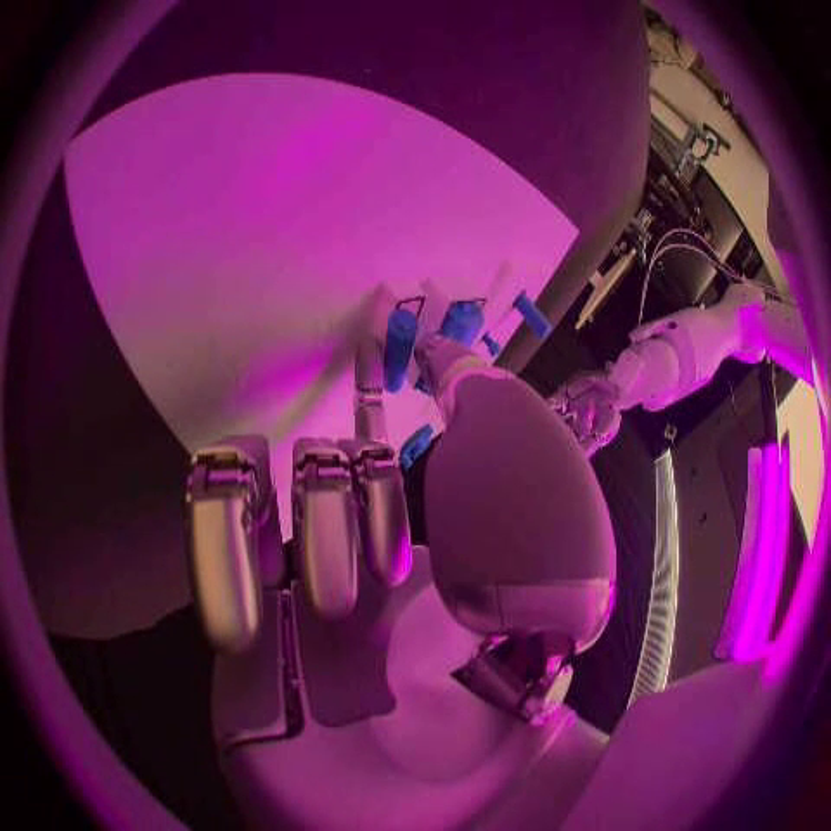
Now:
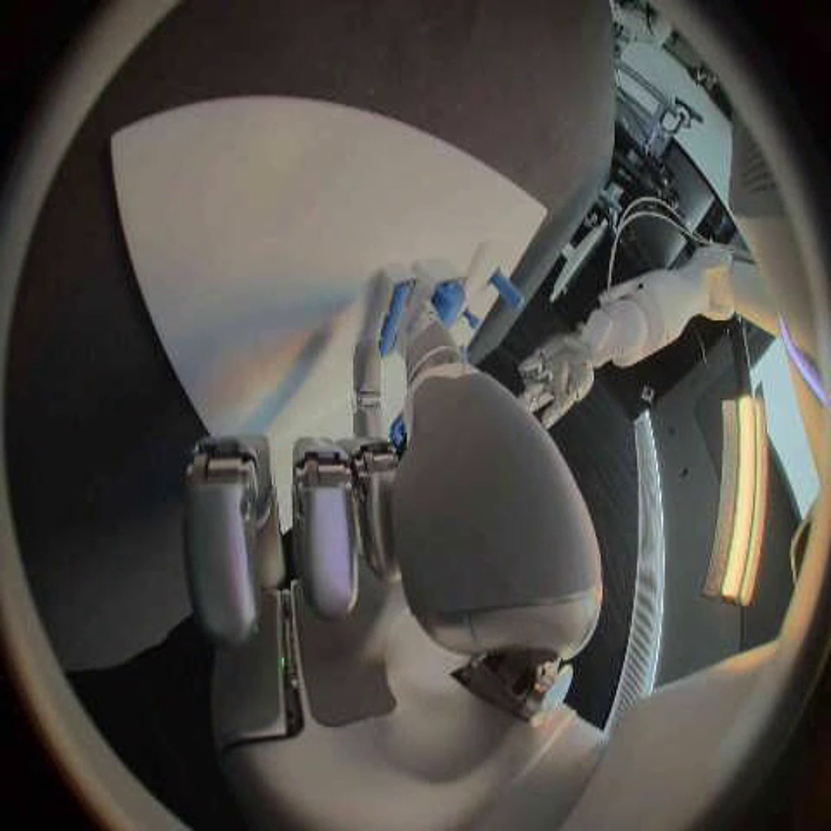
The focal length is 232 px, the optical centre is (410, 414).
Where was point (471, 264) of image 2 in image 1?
[492, 283]
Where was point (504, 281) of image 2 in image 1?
[529, 305]
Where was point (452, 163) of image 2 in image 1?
[471, 164]
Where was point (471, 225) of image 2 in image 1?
[494, 240]
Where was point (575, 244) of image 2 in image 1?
[603, 272]
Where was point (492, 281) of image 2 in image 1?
[516, 304]
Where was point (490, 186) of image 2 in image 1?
[516, 196]
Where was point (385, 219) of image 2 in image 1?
[387, 223]
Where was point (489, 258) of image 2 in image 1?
[512, 279]
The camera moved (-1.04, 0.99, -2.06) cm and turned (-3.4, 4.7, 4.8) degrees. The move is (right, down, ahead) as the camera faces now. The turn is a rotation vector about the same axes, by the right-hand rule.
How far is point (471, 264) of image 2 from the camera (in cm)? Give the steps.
In image 1: (492, 283)
Lens distortion: too large to triangulate
Depth by eye ~ 20.6 cm
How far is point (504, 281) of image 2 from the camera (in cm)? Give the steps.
In image 1: (529, 305)
Lens distortion: too large to triangulate
Depth by eye ~ 24.0 cm
